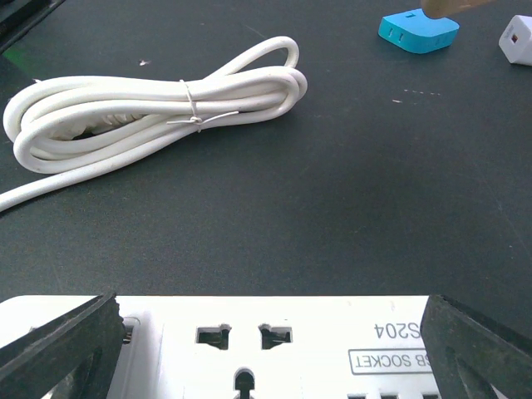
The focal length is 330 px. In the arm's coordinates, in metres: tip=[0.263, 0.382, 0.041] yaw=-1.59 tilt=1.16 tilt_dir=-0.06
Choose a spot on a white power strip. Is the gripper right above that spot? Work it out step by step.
White power strip: pixel (355, 347)
Going straight down, the gripper lands at: (268, 326)
Offset right in the picture ~ 0.027 m
Offset up in the picture ~ -0.005 m
Picture right, in the arm's axes = (cos(yaw), sin(yaw)) = (cos(-1.59), sin(-1.59)) = (-0.019, -1.000)
Picture up, in the arm's axes = (-sin(yaw), cos(yaw)) = (1.000, -0.019)
Move = offset right * picture right + offset up * picture up = 0.027 * (-0.019, -1.000) + (-0.005) * (1.000, -0.019) = (-0.006, -0.027) m
Target = tip + move = (0.263, 0.382) + (-0.006, -0.027) = (0.257, 0.355) m
Length of the move = sqrt((-0.006)**2 + (-0.027)**2) = 0.028 m
Lined up (within 0.02 m)? 0.028 >= 0.02, so no
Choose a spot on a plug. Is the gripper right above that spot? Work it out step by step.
Plug: pixel (418, 33)
Going straight down, the gripper lands at: (268, 326)
Offset right in the picture ~ 0.137 m
Offset up in the picture ~ 0.270 m
Picture right, in the arm's axes = (cos(yaw), sin(yaw)) = (cos(-1.59), sin(-1.59)) = (-0.019, -1.000)
Picture up, in the arm's axes = (-sin(yaw), cos(yaw)) = (1.000, -0.019)
Move = offset right * picture right + offset up * picture up = 0.137 * (-0.019, -1.000) + 0.270 * (1.000, -0.019) = (0.267, -0.142) m
Target = tip + move = (0.263, 0.382) + (0.267, -0.142) = (0.530, 0.240) m
Length of the move = sqrt(0.267**2 + (-0.142)**2) = 0.302 m
Lined up (within 0.02 m)? 0.302 >= 0.02, so no
